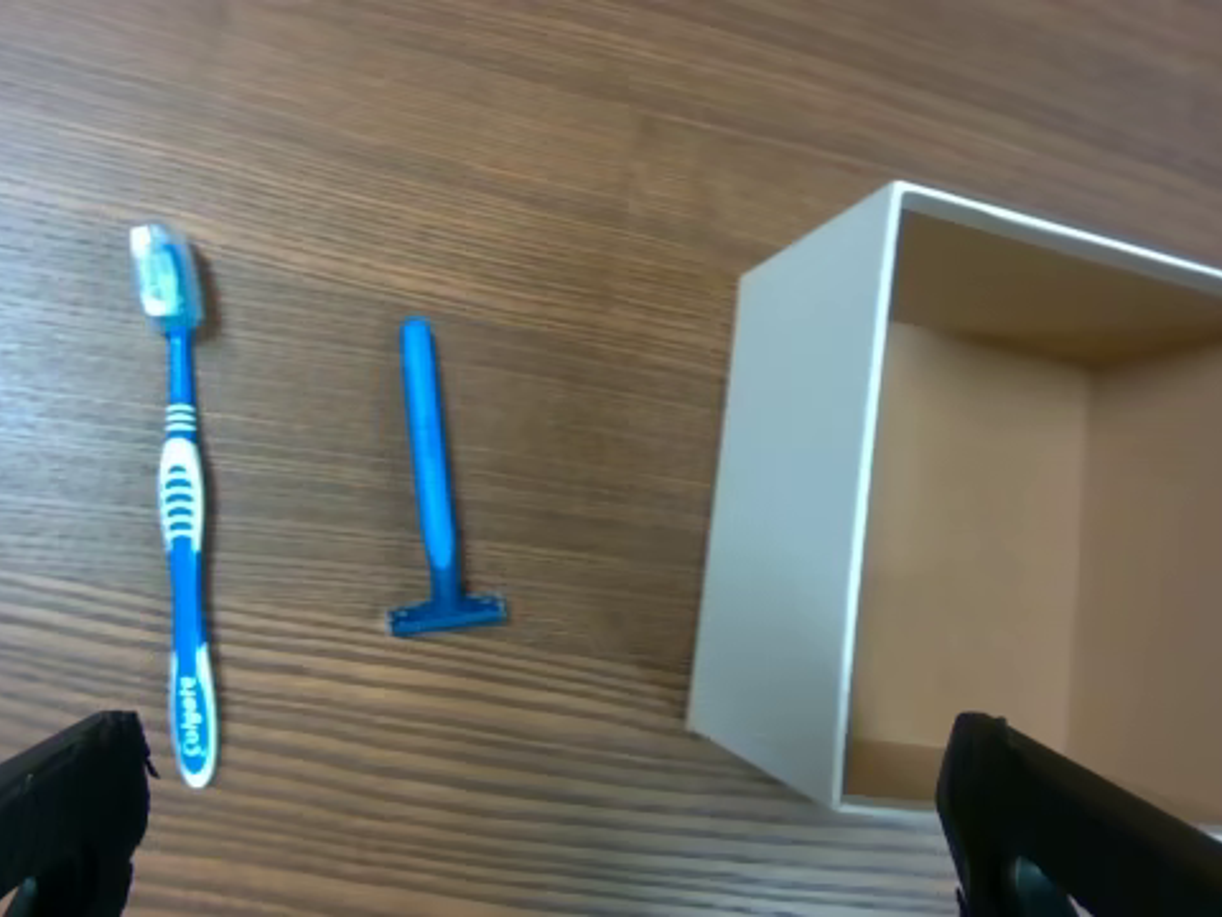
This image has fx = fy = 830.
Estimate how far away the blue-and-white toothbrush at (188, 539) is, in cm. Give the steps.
True size: about 18.6 cm
Opposite edges: (162, 226), (208, 779)
Size in the image = sqrt((208 - 162)^2 + (779 - 226)^2) = 555 px
Depth = focal length * true size / size in the image = 830 * 18.6 / 555 = 27.8 cm
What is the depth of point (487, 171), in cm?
32.4
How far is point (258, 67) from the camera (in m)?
0.31
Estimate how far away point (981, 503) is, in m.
0.36
